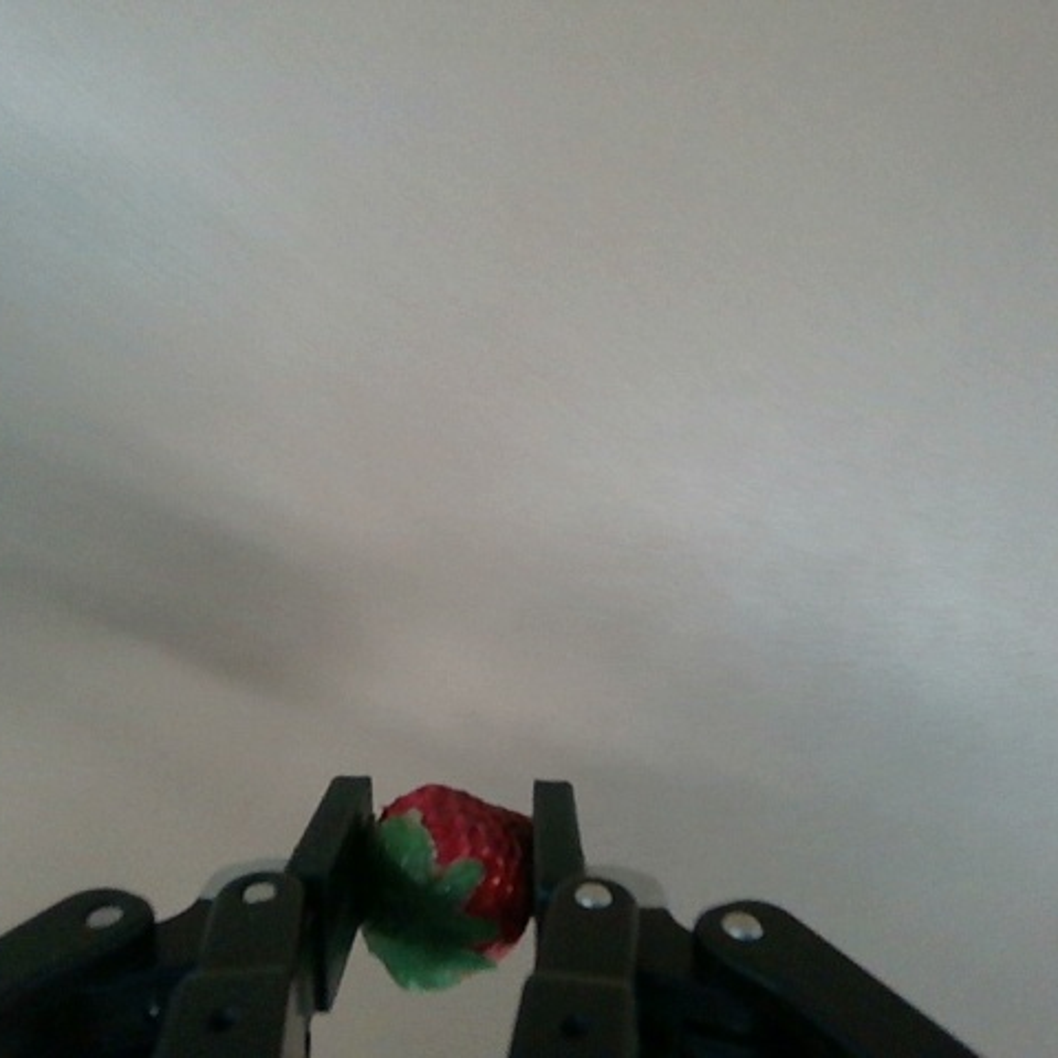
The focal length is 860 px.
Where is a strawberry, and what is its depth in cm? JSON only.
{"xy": [446, 884], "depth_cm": 13.5}
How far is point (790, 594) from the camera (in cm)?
25.3
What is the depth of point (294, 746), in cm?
24.9
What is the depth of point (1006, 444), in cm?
25.1
